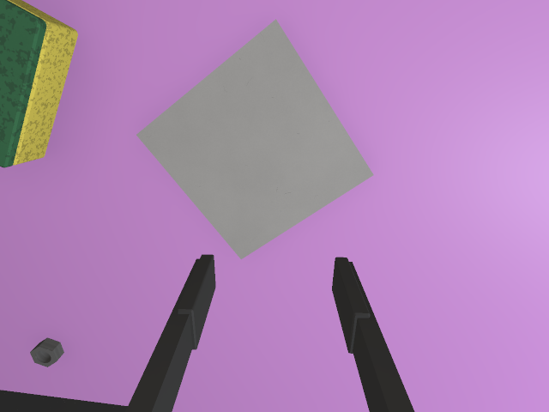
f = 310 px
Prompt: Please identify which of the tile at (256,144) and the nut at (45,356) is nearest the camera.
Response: tile

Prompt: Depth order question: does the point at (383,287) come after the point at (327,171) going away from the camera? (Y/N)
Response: Y

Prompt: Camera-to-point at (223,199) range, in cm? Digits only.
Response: 20.8

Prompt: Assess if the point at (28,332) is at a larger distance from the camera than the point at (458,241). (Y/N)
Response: Y

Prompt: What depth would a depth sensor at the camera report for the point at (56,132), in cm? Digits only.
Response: 20.4

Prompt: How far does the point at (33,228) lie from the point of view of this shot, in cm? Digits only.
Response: 22.8

